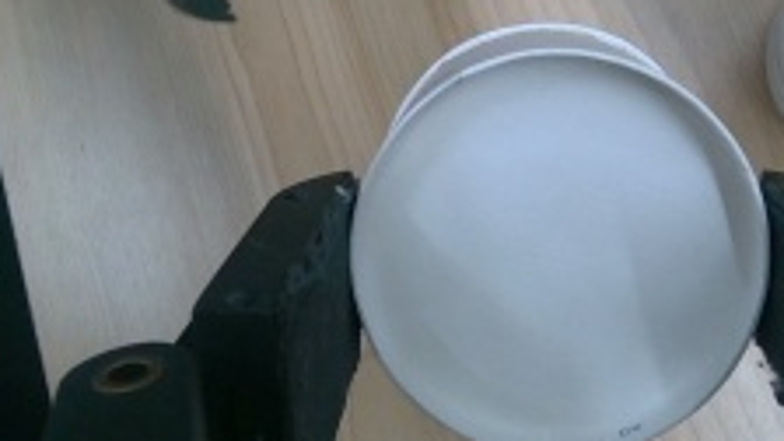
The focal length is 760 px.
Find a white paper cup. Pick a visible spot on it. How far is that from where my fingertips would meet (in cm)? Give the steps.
Where the fingertips would meet: pixel (548, 229), depth ≈ 11.2 cm
White paper cup: pixel (558, 229), depth ≈ 9.1 cm
Forward = object depth - fingertip depth = 9.1 - 11.2 = -2.1 cm
Right of the fingertips ≈ -0.1 cm
Down from the fingertips ≈ -0.1 cm
Straight-line distance = sqrt(forward^2 + right^2 + down^2) = sqrt((-2.1)^2 + (-0.1)^2 + (-0.1)^2) = 2.1 cm
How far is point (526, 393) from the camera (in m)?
0.09
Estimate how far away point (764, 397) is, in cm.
23.0
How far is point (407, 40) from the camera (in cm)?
26.0
